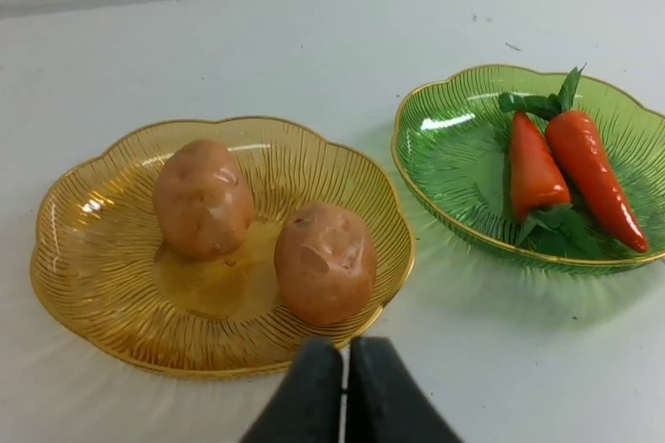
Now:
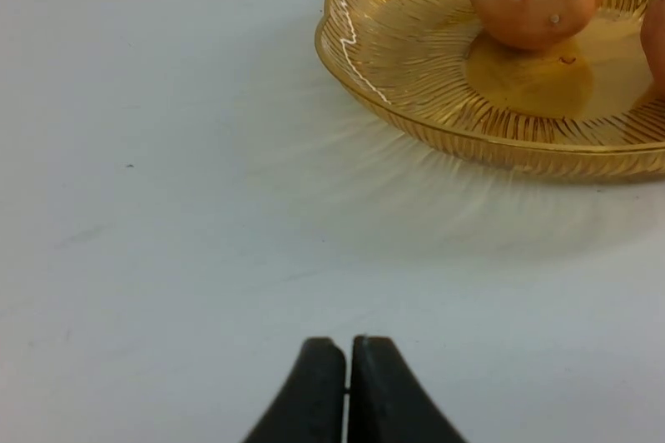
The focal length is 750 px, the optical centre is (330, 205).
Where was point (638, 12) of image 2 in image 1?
[280, 216]
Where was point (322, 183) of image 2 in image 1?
[43, 394]
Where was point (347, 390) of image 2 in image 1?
on the gripper
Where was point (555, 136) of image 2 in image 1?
[221, 335]
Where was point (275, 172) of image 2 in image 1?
[1, 387]
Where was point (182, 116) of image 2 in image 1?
out of view
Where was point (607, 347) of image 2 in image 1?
out of view
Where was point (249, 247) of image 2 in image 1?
out of view
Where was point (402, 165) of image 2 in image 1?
[108, 370]
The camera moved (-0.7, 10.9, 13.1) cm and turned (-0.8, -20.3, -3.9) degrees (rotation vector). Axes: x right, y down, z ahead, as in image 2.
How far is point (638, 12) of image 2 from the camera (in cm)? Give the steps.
In image 1: (280, 216)
Lens distortion: small
Corrected for the turn = (280, 216) rotated by (0.8, 20.3, 3.9) degrees = (551, 211)
Parallax in y = 211 - 12 = 199 px
Pixels from centre = 211 - 205 = 6 px
Depth = (focal length * move down - pixels from centre * move ahead) / parallax = (750 * 10.9 - 6 * 13.1) / 199 = (8175 - 78.6) / 199 = 8096.4 / 199 = 40.7 cm
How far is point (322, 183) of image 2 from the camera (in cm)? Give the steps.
In image 1: (43, 394)
Lens distortion: small
Corrected for the turn = (43, 394) rotated by (0.8, 20.3, 3.9) degrees = (311, 360)
Parallax in y = 360 - 183 = 177 px
Pixels from centre = 360 - 205 = 155 px
Depth = (focal length * move down - pixels from centre * move ahead) / parallax = (750 * 10.9 - 155 * 13.1) / 177 = (8175 - 2030.5) / 177 = 6144.5 / 177 = 34.7 cm
